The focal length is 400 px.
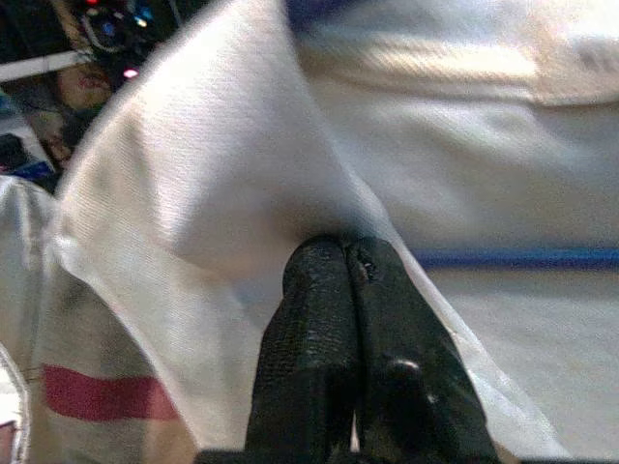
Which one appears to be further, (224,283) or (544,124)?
(224,283)

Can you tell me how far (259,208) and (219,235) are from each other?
1.2 centimetres

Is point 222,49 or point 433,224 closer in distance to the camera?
point 222,49

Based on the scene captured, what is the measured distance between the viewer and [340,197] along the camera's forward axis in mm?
82

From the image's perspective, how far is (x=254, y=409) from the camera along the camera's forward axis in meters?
0.058

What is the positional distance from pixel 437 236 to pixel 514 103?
0.036 m

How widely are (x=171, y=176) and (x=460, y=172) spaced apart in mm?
65

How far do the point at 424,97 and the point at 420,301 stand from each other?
0.047m

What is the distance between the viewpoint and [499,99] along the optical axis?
3.38 inches

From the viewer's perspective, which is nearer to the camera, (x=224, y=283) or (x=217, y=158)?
(x=217, y=158)

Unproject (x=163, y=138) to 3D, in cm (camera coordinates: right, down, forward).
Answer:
(-2.9, -1.9, 7.7)

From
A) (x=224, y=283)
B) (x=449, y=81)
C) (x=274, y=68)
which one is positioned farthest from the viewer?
(x=224, y=283)

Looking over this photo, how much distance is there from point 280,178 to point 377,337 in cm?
3.6

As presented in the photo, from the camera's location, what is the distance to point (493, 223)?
9.9 centimetres

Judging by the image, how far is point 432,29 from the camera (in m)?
0.085

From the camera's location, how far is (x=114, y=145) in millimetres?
88

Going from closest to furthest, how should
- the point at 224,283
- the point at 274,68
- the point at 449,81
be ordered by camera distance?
the point at 274,68
the point at 449,81
the point at 224,283

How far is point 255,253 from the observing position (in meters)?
0.094

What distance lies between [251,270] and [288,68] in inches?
2.10

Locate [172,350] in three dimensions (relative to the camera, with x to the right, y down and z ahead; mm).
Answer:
(-43, 36, 120)

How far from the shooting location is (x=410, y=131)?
87 mm

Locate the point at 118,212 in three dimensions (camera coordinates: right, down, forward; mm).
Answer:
(-52, -6, 104)

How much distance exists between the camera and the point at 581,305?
0.349 feet
